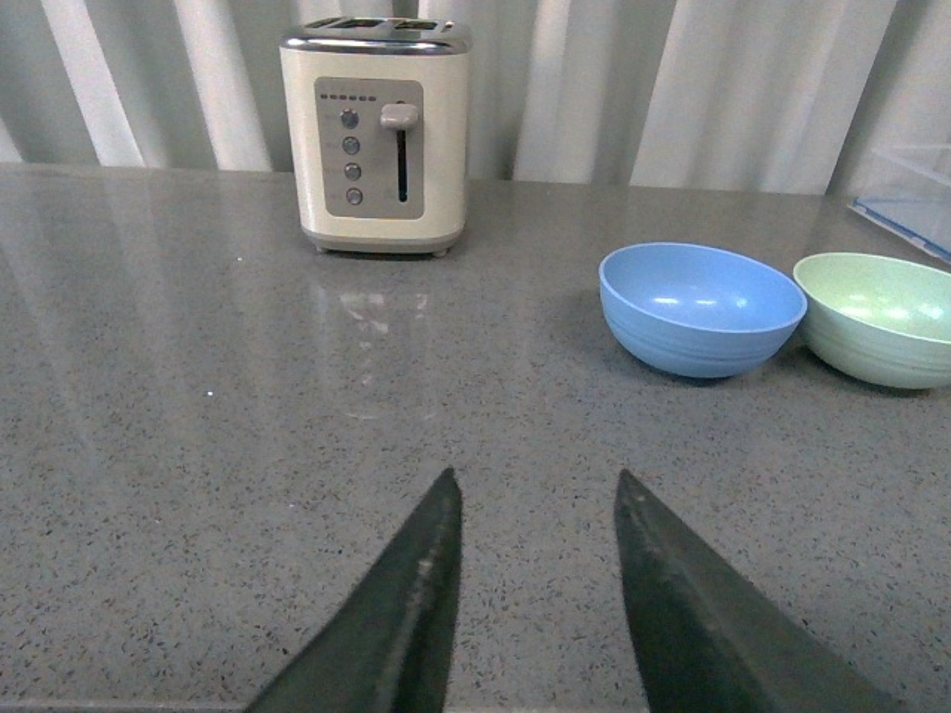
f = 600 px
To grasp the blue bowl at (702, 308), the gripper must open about 11.9 cm.
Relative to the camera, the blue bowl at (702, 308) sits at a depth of 44.8 cm.
